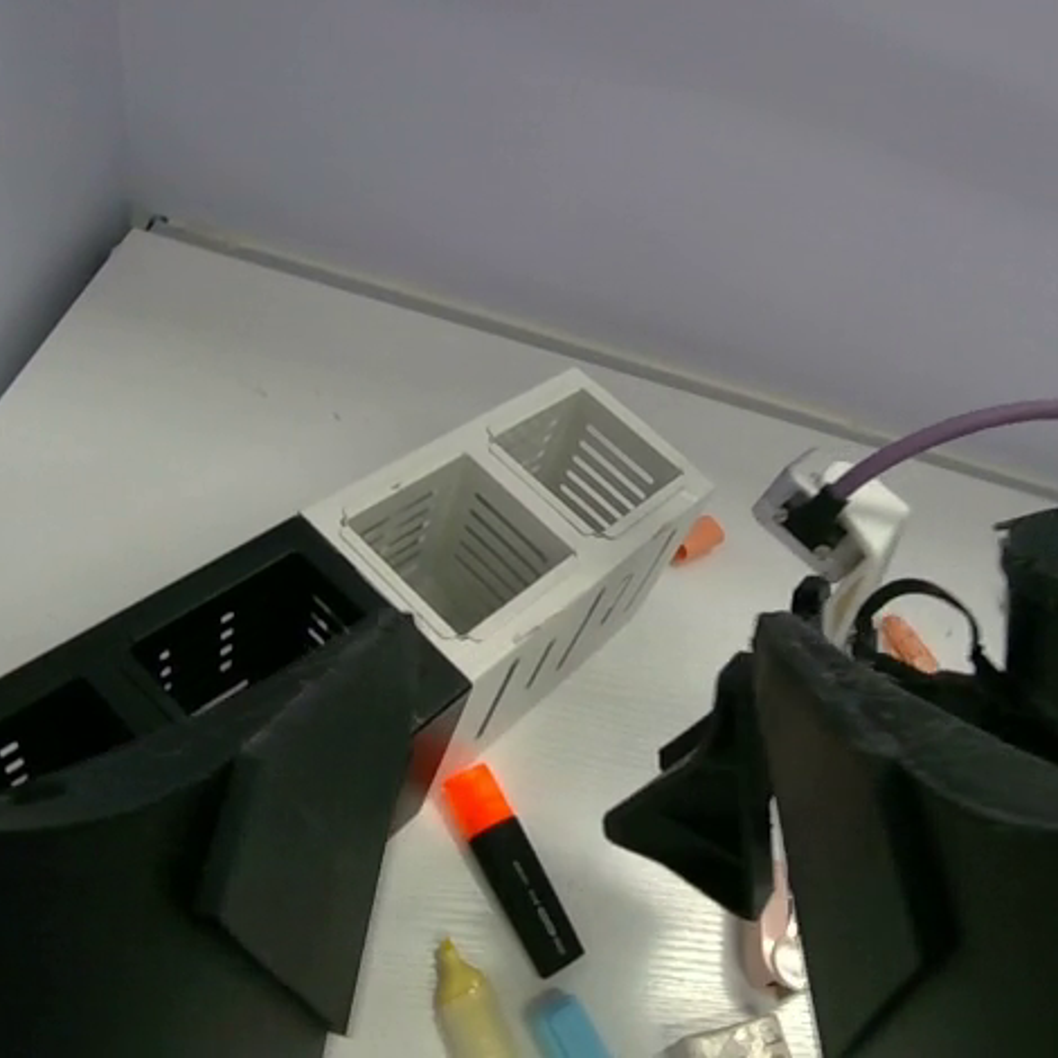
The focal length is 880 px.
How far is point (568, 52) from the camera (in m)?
0.583
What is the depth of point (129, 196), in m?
0.664
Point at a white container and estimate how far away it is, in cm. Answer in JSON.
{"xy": [530, 527], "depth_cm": 41.9}
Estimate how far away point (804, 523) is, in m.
0.302
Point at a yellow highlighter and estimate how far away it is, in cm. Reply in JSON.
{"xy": [469, 1018], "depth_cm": 37.5}
